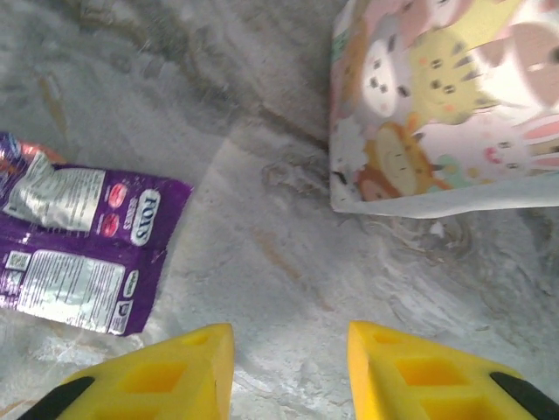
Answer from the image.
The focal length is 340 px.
side shift to align with the purple packet at (79, 241): left: 0.157m
the purple packet at (79, 241) depth estimate: 0.256m
